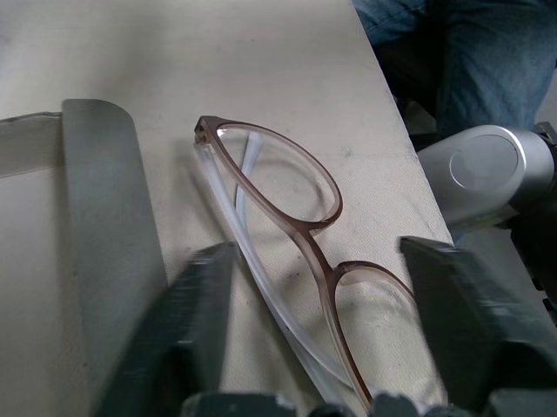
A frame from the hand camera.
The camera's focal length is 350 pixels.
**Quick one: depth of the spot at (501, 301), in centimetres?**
6.6 cm.

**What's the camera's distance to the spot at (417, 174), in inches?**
Approximately 5.8 in.

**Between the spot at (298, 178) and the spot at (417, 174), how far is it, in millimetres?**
Roughly 52 mm.

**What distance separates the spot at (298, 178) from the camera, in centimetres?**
I'd estimate 13.9 cm.

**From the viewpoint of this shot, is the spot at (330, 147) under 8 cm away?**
no

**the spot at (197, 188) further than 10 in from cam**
no

